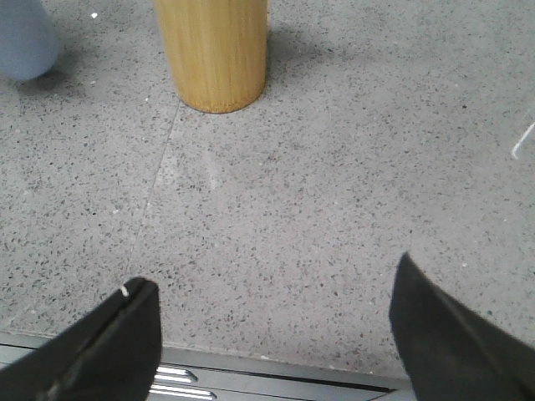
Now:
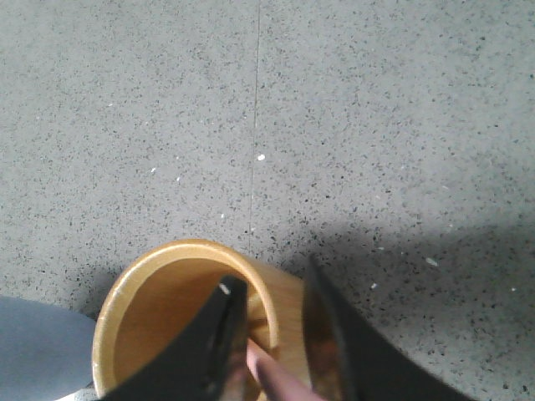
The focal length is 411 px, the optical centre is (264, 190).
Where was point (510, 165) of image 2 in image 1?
[384, 15]
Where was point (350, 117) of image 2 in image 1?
out of view
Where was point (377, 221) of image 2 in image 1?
[299, 29]
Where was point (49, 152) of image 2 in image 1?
out of view
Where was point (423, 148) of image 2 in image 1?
[335, 0]
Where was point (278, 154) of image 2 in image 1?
out of view
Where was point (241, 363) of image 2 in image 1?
on the gripper
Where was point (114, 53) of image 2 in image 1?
out of view
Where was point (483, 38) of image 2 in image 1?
out of view
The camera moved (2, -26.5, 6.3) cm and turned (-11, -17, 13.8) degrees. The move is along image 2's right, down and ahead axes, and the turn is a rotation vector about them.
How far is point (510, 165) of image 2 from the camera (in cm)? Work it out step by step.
In image 1: (384, 15)
Lens distortion: small
With the camera's turn undone = (384, 15) rotated by (11, 17, -13.8) degrees = (487, -171)
Shift in y = -171 - 165 = -336 px
Pixels from centre = -171 - 190 = -361 px
Depth = (focal length * move down - pixels from centre * move ahead) / shift = (411 * (-26.5) - (-361) * 6.3) / (-336) = (-10891.5 - (-2274.3)) / (-336) = -8617.2 / (-336) = 25.6 cm
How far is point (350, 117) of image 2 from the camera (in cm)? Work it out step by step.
In image 1: out of view, so can't triangulate
Depth by eye ~ 30.9 cm
